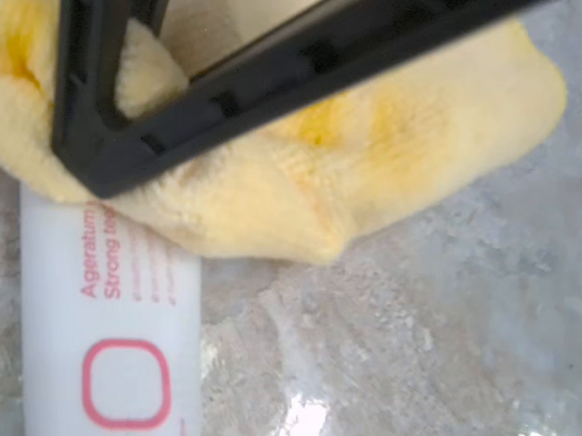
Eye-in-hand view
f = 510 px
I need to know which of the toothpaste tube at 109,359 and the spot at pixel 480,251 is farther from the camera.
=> the spot at pixel 480,251
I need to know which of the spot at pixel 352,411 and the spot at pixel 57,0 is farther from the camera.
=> the spot at pixel 352,411
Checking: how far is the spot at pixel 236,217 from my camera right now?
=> 9.5 cm
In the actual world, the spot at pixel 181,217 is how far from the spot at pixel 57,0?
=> 4.5 cm
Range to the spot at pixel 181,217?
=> 9.0 cm
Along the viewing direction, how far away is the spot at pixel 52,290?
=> 8.4 cm
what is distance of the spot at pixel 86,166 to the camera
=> 8.7 cm
